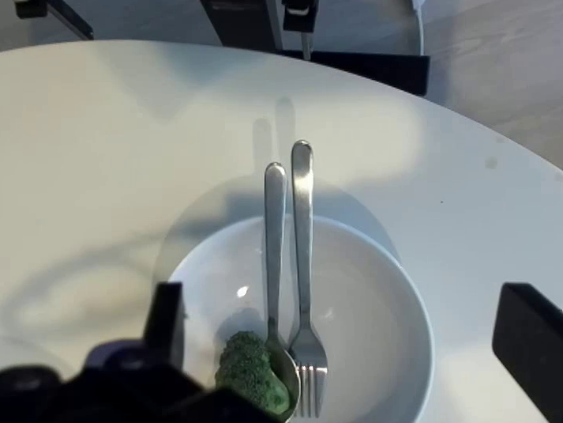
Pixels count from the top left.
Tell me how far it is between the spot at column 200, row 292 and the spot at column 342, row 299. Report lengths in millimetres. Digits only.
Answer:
102
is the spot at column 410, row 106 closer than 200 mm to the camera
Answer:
no
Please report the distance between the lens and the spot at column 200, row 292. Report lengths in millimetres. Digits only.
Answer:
417
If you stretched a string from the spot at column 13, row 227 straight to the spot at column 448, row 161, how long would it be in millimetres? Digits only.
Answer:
322
